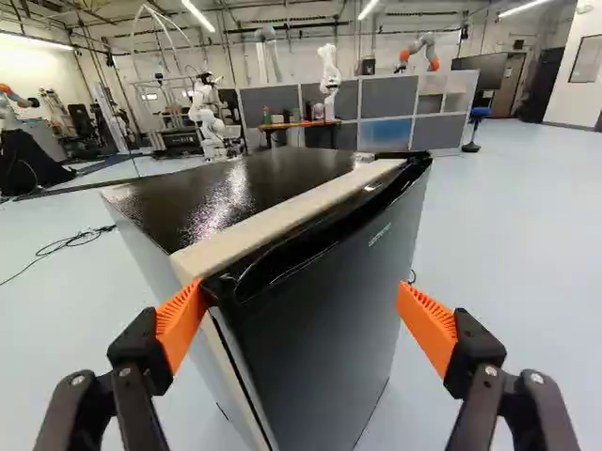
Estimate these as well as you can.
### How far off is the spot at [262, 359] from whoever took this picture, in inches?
8.5 in

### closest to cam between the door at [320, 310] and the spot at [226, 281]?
the spot at [226, 281]

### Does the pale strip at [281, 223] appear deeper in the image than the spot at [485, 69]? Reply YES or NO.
NO

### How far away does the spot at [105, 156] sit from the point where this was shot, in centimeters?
658.2 cm

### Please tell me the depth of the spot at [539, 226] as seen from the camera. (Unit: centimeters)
171.2 cm

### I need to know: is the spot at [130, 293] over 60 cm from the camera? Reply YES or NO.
YES

